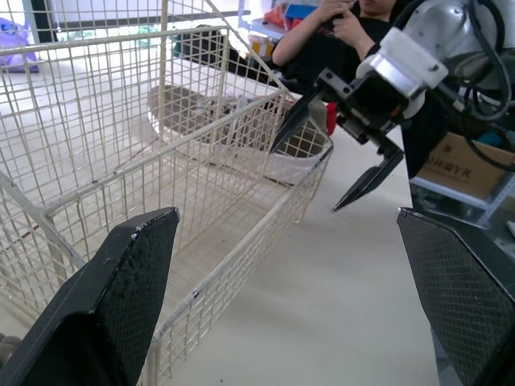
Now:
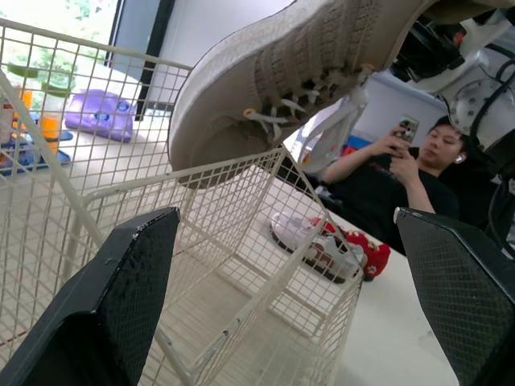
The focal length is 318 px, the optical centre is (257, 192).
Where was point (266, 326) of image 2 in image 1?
[221, 204]
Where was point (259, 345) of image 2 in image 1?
[216, 221]
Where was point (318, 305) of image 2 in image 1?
[270, 175]
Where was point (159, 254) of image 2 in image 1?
on the gripper
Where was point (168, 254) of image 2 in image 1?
on the gripper
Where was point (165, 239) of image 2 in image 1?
on the gripper
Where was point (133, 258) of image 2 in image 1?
on the gripper
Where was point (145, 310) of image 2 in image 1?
on the gripper
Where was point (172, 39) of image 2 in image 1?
out of view
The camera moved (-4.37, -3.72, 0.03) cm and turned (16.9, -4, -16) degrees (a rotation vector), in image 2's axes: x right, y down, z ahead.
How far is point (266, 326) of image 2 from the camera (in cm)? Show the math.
Match in image 1: (221, 204)
Lens distortion: small
Corrected for the turn = (221, 204) rotated by (-16.9, 4, 16) degrees = (226, 292)
Shift in x = 226 - 266 = -40 px
Pixels from centre = 226 - 257 = -31 px
Depth = (focal length * move right - pixels from centre * move ahead) / shift = (318 * (-4.37) - (-31) * 0.03) / (-40) = (-1389.66 - (-0.93)) / (-40) = -1388.73 / (-40) = 34.7 cm
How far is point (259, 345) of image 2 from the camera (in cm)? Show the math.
Match in image 1: (216, 221)
Lens distortion: small
Corrected for the turn = (216, 221) rotated by (-16.9, 4, 16) degrees = (216, 309)
Shift in x = 216 - 259 = -43 px
Pixels from centre = 216 - 257 = -41 px
Depth = (focal length * move right - pixels from centre * move ahead) / shift = (318 * (-4.37) - (-41) * 0.03) / (-43) = (-1389.66 - (-1.23)) / (-43) = -1388.43 / (-43) = 32.3 cm
